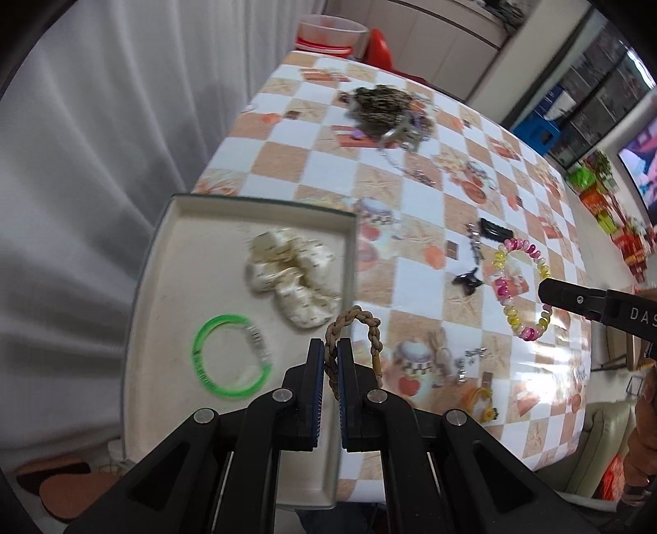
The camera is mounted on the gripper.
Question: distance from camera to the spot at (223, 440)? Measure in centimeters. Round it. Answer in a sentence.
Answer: The distance between the lens and the spot at (223, 440) is 6 cm.

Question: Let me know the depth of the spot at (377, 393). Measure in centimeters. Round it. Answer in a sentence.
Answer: Measured from the camera, the spot at (377, 393) is 8 cm away.

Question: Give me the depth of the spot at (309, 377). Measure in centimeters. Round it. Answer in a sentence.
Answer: The spot at (309, 377) is at a depth of 9 cm.

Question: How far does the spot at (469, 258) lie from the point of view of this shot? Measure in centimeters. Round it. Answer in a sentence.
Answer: The depth of the spot at (469, 258) is 31 cm.

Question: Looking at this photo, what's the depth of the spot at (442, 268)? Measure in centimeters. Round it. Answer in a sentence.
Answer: The spot at (442, 268) lies at roughly 29 cm from the camera.

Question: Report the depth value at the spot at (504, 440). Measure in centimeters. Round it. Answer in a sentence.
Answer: The spot at (504, 440) sits 23 cm from the camera.

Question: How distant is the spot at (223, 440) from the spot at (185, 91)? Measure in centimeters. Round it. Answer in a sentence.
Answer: Between the spot at (185, 91) and the spot at (223, 440), the distance is 62 cm.

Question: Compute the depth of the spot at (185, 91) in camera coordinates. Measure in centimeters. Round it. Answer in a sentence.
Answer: The camera is separated from the spot at (185, 91) by 37 cm.

